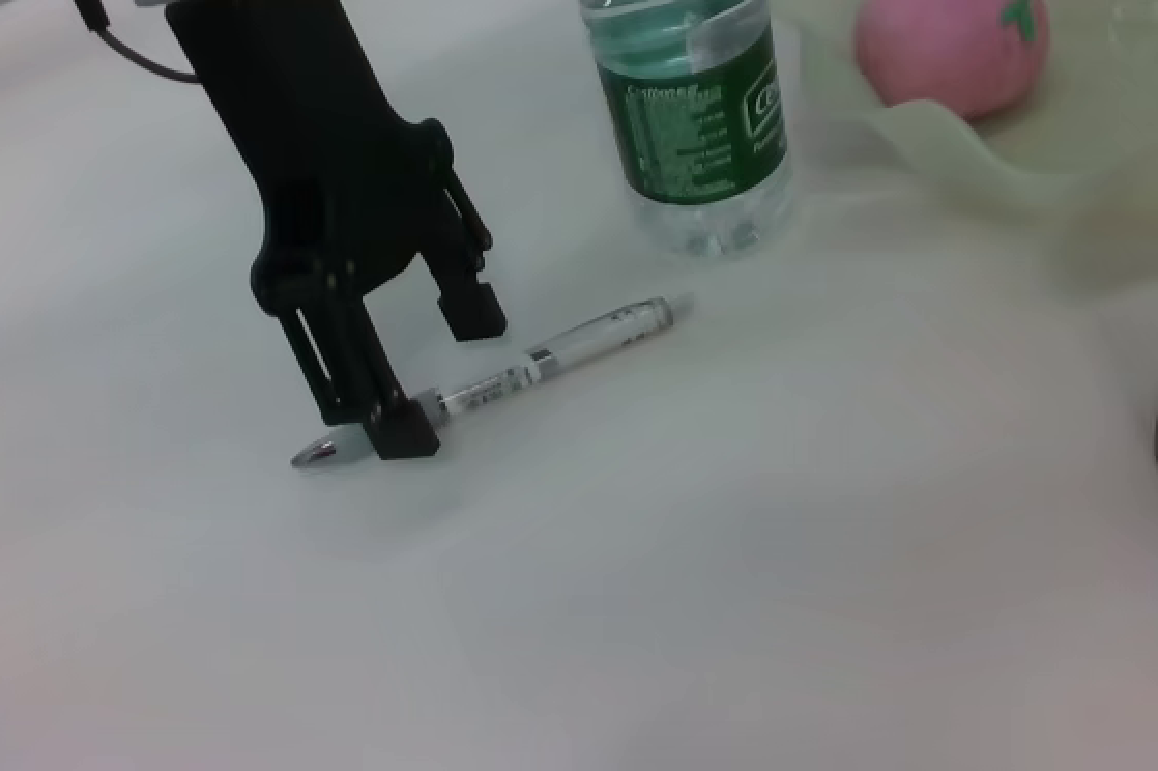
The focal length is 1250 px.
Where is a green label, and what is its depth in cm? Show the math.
Pixel: (699, 133)
Opposite edges: (620, 145), (781, 105)
Span in the image = √((781 − 620)² + (145 − 105)²) = 166 px
Physical span ≈ 5.6 cm
Depth = focal length × physical span ÷ span in the image = 1250 × 5.6 ÷ 166 = 42.2 cm
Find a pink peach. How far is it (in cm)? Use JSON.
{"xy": [951, 32], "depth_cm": 43.9}
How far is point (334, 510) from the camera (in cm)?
41.5
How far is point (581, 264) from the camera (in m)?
0.474
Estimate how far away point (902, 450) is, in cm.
37.5
